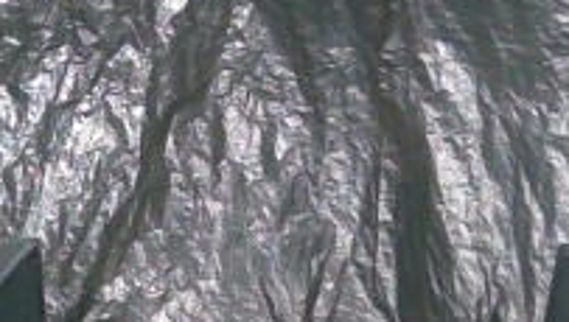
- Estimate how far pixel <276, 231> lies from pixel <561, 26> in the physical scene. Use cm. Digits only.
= 8.8
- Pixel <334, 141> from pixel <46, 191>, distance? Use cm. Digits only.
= 6.2
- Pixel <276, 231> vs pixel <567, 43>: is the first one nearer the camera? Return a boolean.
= True
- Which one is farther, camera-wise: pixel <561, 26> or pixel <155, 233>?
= pixel <561, 26>
